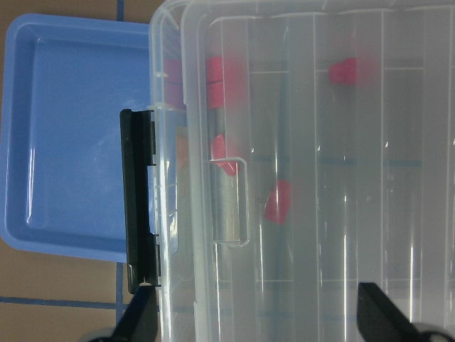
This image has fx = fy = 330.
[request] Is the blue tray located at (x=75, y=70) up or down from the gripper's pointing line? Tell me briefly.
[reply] Go up.
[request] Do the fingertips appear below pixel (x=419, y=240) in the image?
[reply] Yes.
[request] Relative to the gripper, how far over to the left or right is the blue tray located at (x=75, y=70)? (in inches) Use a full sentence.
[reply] The horizontal offset in the image from the tool tip to the blue tray located at (x=75, y=70) is 9.3 in left.
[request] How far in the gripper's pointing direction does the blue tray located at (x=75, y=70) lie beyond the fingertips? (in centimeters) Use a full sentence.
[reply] Along the tool axis, the blue tray located at (x=75, y=70) sits beyond the tool tip by 33.5 cm.
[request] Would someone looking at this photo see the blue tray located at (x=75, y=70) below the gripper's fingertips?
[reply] No.
